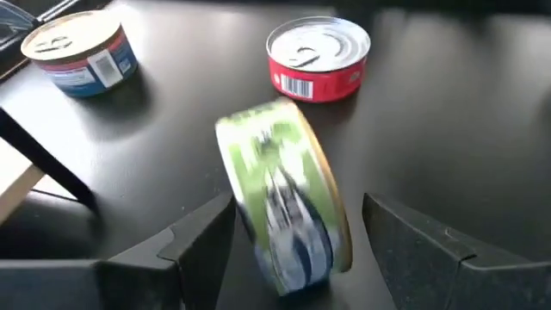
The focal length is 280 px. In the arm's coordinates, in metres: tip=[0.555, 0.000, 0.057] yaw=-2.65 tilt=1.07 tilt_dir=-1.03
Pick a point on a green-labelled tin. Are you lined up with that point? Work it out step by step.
Green-labelled tin: at (284, 202)
Spot straight below the gripper: (303, 206)
Gap right in the image ≈ -0.006 m
Gap up in the image ≈ -0.009 m
Image right, in the arm's axes = (cos(yaw), sin(yaw)) = (cos(-2.65), sin(-2.65)) = (-0.882, -0.472)
Image up, in the arm's axes = (-sin(yaw), cos(yaw)) = (0.472, -0.882)
Move = gap right · image right + gap up · image up = -0.006 · (-0.882, -0.472) + (-0.009) · (0.472, -0.882) = (0.001, 0.011) m
Target = tip + move = (0.555, 0.000) + (0.001, 0.011) = (0.556, 0.011) m
Length of the move = √(0.001² + 0.011²) = 0.011 m
Lined up (within 0.02 m)? 0.011 < 0.02, so yes
